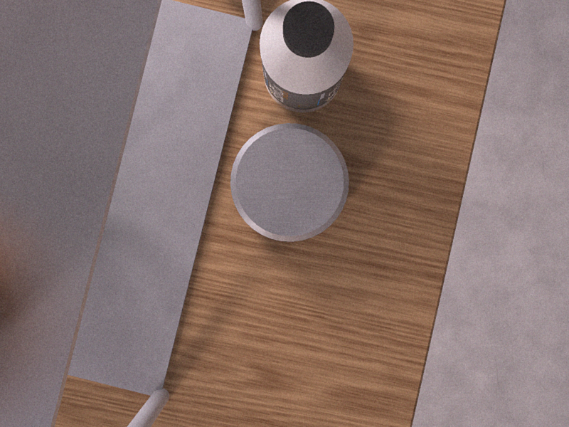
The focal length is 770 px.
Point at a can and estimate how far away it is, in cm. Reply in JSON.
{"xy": [289, 182], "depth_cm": 54.5}
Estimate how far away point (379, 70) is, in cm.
58.1
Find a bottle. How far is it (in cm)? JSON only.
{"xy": [305, 53], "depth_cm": 44.5}
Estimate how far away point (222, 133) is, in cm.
57.5
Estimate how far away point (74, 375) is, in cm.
57.3
